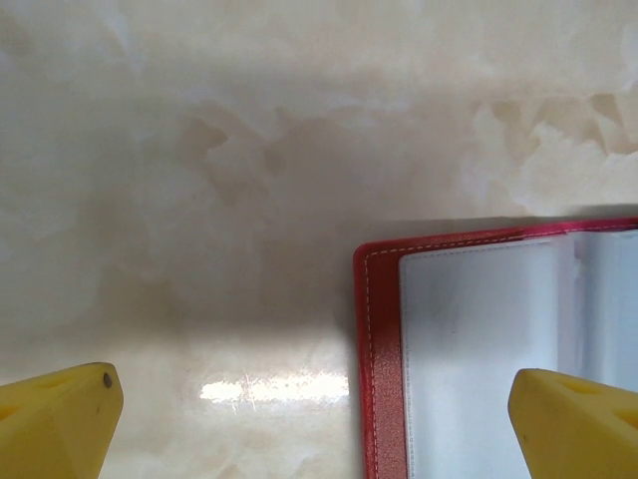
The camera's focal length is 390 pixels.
(1) what sideways move puts the gripper in line with the wallet at pixel (464, 309)?
Solution: 2.0 inches to the right
(2) remaining fingertip advance to the wallet at pixel (464, 309)?
Solution: Around 1.6 inches
